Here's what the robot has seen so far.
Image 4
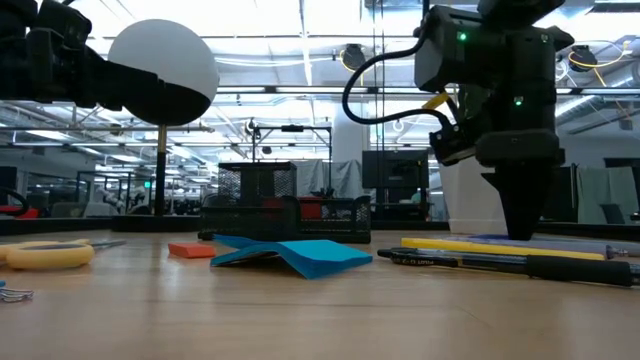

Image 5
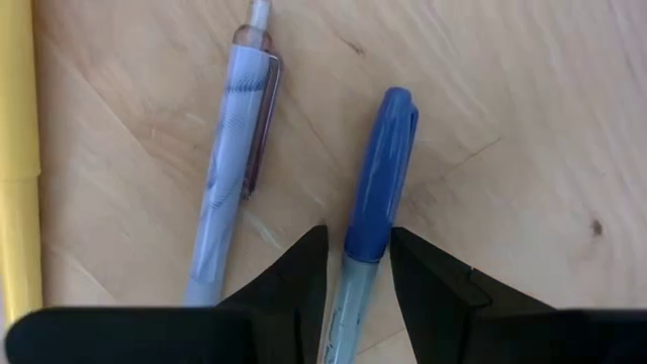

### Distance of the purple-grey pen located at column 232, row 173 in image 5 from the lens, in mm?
97 mm

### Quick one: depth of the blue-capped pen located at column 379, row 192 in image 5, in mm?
95 mm

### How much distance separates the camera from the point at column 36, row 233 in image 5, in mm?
106 mm

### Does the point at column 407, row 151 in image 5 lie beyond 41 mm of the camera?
Yes

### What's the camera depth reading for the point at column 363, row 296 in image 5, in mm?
107 mm

